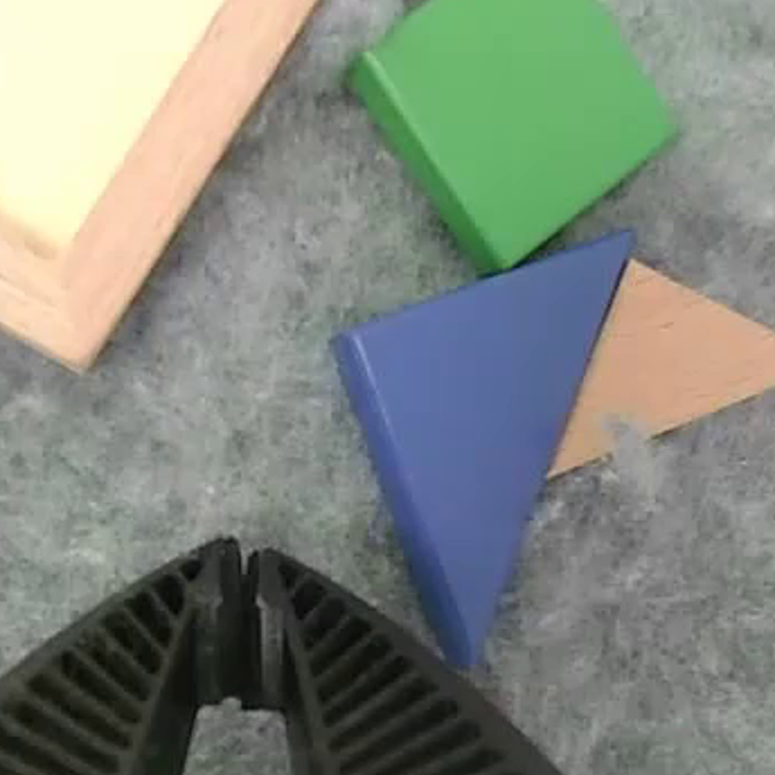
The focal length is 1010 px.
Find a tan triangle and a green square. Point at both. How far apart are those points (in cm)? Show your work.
Tan triangle: at (690, 368), depth ≈ 14.7 cm
Green square: at (510, 86), depth ≈ 14.3 cm
Difference across the image ≈ 4.8 cm
Depth difference = 14.7 - 14.3 = 0.4 cm
Straight-line distance = √(difference across the image² + depth difference²) = √(4.8² + 0.4²) = 4.8 cm
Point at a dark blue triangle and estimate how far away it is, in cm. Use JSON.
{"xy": [474, 424], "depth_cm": 13.9}
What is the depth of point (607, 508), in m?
0.150
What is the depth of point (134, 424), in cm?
13.6
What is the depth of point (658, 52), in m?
0.154
